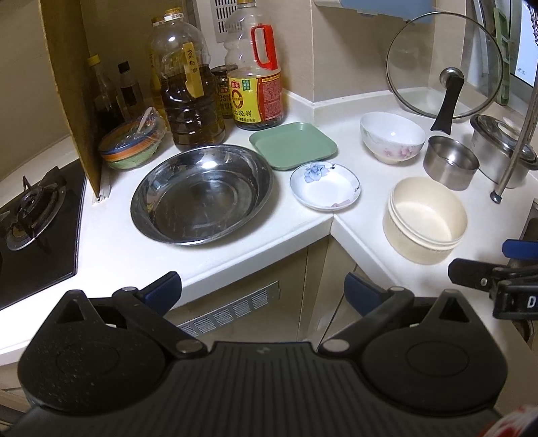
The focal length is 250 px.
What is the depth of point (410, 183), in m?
0.303
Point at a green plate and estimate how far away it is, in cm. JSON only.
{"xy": [294, 145], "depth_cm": 45.4}
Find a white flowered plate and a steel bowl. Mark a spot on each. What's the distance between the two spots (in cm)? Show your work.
White flowered plate: pixel (323, 185), depth ≈ 37.2 cm
Steel bowl: pixel (202, 193), depth ≈ 37.7 cm
Gap in the image plane ≈ 18.6 cm
Depth gap = 37.7 - 37.2 = 0.5 cm
Distance = √(gap in the image plane² + depth gap²) = √(18.6² + 0.5²) = 18.6 cm
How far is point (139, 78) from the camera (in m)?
0.526
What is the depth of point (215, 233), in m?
0.310
